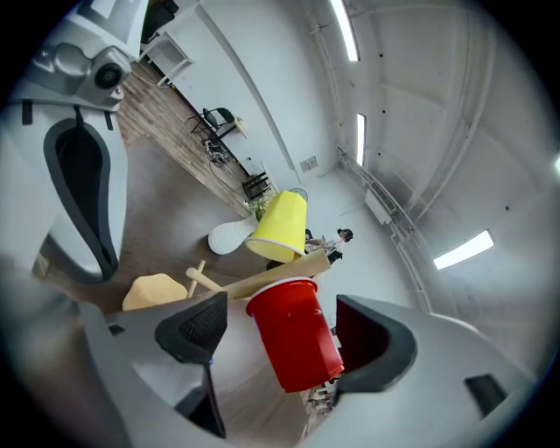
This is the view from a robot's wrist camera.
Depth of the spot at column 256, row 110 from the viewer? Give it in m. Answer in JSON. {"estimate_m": 2.393}
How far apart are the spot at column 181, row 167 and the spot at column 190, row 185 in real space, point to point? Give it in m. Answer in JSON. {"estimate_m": 0.086}
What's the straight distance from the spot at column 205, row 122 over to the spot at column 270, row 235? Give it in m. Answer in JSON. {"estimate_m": 3.707}
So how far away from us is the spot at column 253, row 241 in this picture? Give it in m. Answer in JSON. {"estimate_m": 0.145}
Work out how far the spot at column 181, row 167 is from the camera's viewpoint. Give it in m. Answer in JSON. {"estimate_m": 0.419}
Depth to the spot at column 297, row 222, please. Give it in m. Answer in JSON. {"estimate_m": 0.139}
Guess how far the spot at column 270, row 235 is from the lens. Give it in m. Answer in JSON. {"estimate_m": 0.122}
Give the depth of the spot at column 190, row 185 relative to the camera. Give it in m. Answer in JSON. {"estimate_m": 0.441}
